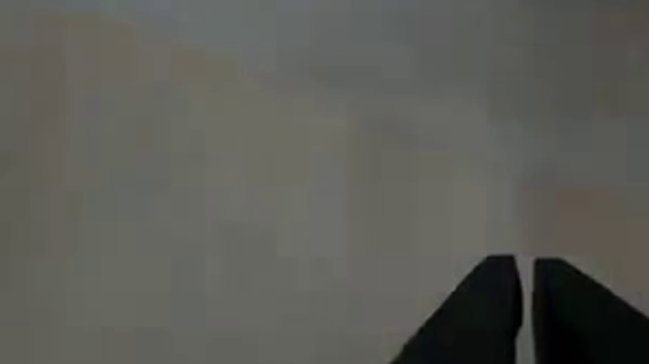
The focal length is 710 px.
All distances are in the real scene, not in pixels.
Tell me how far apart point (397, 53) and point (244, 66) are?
0.042 meters

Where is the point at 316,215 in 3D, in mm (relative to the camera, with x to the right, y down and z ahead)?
(-1, 9, 186)

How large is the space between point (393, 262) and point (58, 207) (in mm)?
86

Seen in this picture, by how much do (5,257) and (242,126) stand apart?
0.216 feet

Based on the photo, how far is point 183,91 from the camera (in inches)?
7.84

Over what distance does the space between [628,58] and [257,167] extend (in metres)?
0.105

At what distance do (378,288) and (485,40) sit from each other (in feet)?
0.242

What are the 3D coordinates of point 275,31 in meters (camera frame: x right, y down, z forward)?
(-0.013, -0.041, 0.200)

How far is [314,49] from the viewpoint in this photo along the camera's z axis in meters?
0.198

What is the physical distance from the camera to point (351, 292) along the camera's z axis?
179mm

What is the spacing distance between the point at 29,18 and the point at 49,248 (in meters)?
0.065

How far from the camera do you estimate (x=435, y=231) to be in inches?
7.10

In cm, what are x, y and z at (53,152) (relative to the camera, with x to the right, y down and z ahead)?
(-6.9, -0.8, 19.9)

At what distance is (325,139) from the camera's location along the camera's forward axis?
191 millimetres

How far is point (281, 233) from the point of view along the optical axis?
186 millimetres

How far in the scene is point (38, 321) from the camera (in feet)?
0.616

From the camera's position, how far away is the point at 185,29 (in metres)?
0.204

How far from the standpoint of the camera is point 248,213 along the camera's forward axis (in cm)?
18.8
